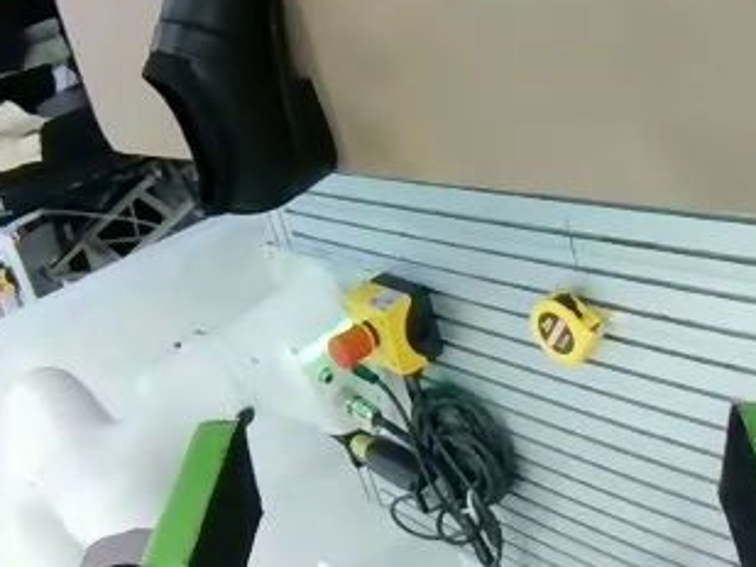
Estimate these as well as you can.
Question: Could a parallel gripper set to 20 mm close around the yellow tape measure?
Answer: No.

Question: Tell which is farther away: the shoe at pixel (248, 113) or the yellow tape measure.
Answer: The yellow tape measure.

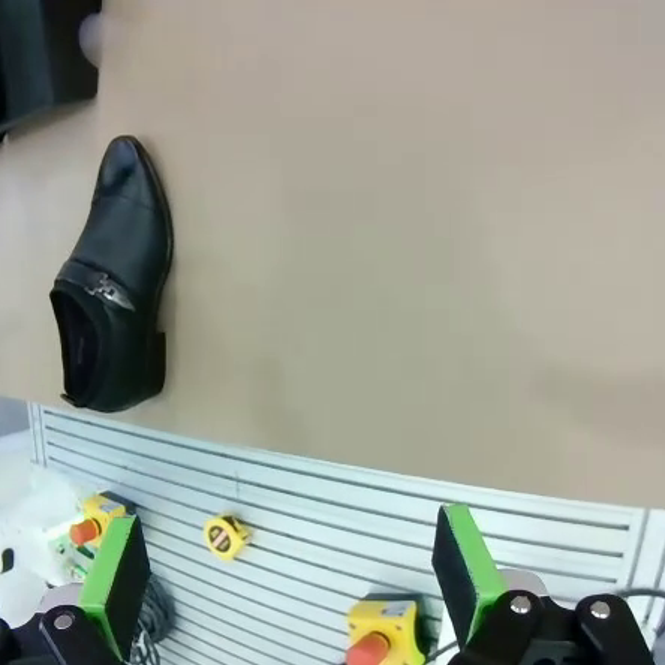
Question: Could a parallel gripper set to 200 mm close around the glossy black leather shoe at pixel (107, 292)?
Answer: Yes.

